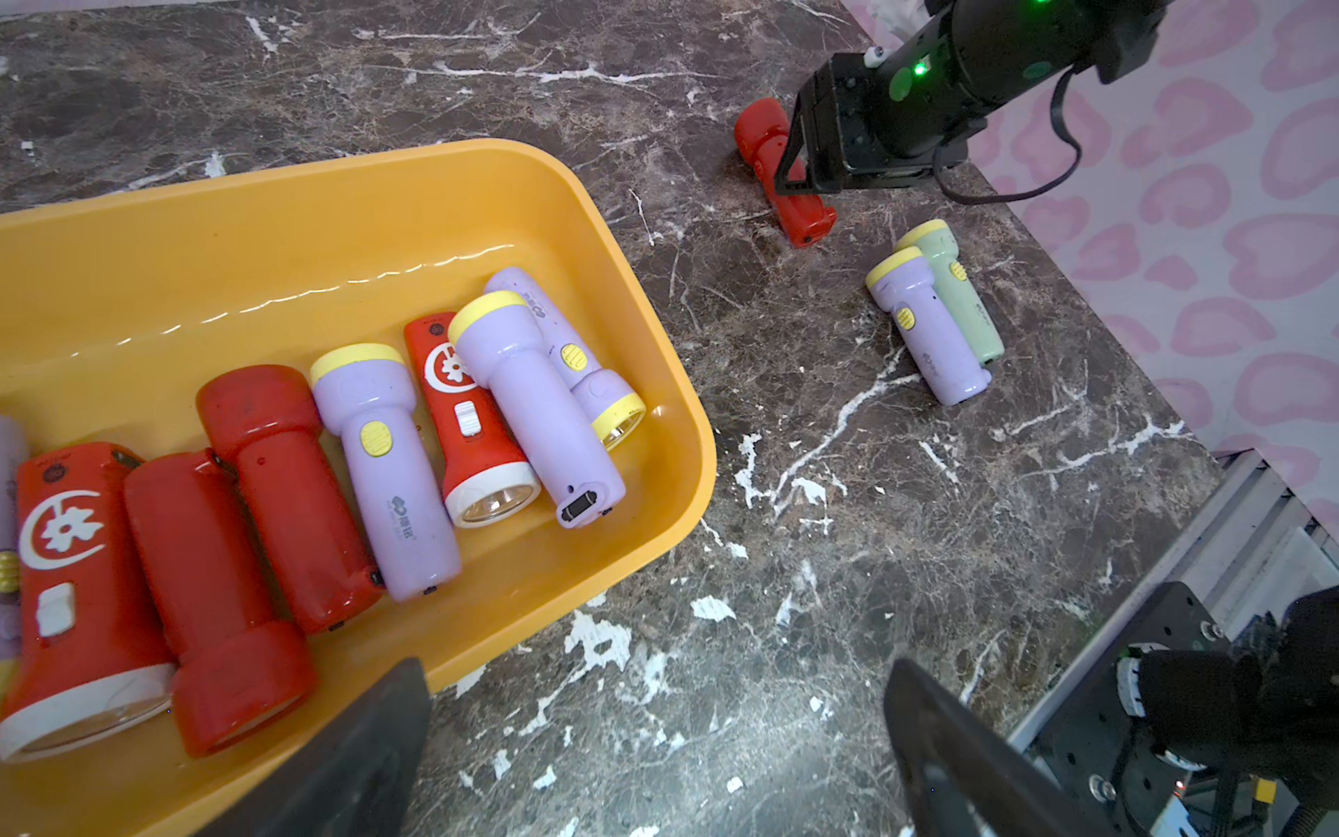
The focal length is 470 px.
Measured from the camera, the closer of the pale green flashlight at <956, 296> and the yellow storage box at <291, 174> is the yellow storage box.
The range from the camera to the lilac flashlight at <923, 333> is 36.5 centimeters.
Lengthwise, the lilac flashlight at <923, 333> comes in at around 11.8 centimeters.
